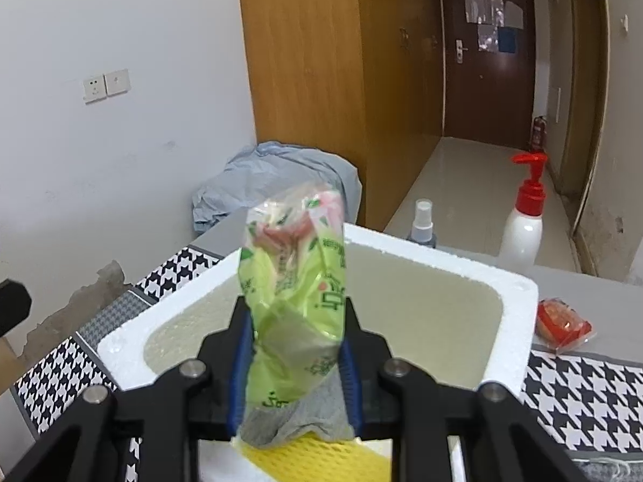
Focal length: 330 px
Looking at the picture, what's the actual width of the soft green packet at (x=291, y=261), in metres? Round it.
0.04
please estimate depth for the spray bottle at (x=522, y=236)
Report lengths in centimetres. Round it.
24
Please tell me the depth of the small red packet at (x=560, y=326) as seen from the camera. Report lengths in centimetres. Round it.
26
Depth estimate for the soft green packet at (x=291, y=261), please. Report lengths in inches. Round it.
5
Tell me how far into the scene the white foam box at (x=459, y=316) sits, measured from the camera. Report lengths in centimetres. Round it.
18
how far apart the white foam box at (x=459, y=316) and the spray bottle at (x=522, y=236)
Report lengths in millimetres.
125
